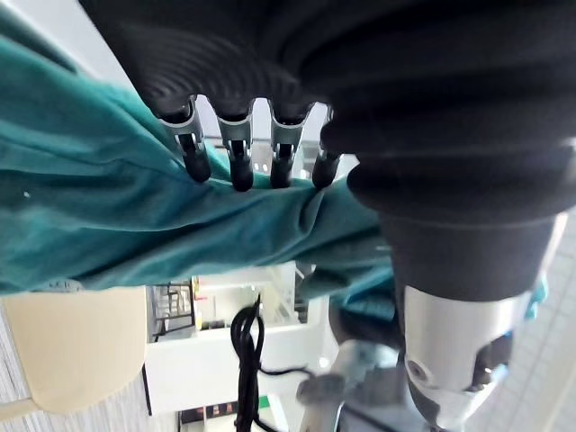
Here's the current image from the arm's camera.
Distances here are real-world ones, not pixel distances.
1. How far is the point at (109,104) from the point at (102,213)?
Around 5.9 cm
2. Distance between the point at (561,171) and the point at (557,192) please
Around 0.5 cm
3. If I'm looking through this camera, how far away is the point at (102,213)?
Around 15.2 cm
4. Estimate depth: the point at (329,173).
Around 16.7 cm
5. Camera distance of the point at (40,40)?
Around 11.6 cm
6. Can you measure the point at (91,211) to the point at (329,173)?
Around 13.6 cm
